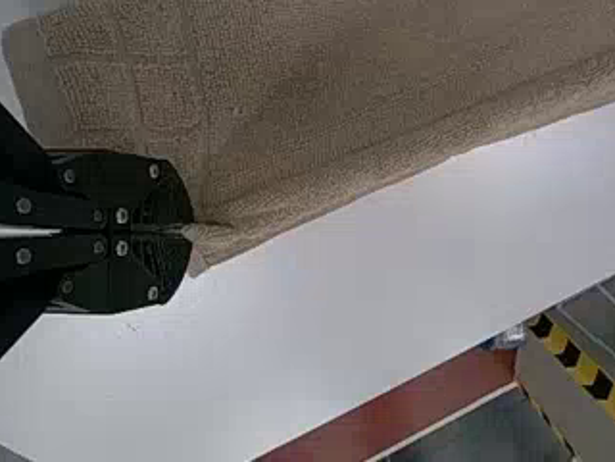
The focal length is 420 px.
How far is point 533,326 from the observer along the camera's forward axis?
2201mm

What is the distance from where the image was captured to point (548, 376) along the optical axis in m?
2.23

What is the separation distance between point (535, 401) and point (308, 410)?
2.69 m

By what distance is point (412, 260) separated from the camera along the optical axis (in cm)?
39.1

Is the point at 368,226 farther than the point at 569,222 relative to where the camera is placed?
No

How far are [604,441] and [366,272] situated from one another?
235.0 cm

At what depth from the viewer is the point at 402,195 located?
0.34m

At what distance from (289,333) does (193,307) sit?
9.8 cm

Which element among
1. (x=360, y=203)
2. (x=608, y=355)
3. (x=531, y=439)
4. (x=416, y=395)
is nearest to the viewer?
(x=360, y=203)

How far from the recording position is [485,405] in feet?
9.44

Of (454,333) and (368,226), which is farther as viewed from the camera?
(454,333)

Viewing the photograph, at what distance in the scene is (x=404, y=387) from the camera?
2.29m

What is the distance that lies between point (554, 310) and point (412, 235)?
7.332 feet

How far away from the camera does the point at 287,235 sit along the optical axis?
1.066 feet

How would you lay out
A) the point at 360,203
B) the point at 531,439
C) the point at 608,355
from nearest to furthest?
the point at 360,203
the point at 608,355
the point at 531,439

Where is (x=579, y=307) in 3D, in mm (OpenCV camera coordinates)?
(1476, 413, 2160)

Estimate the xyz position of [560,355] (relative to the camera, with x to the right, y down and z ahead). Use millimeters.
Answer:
(1292, 635, 2042)

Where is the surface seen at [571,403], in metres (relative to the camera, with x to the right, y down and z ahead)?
(1.397, 0.911, 2.105)

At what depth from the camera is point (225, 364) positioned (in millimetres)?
382

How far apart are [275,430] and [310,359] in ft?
0.37

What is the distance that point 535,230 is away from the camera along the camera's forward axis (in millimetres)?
428

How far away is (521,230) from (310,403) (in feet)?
0.97
